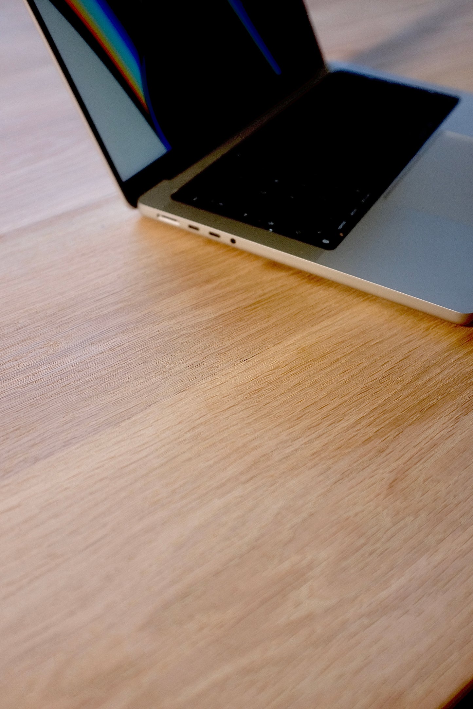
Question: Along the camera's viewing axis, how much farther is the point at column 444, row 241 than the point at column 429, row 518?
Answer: around 90 mm

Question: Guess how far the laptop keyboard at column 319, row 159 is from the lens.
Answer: around 568 mm

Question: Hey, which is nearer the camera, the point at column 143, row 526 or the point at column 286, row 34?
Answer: the point at column 143, row 526

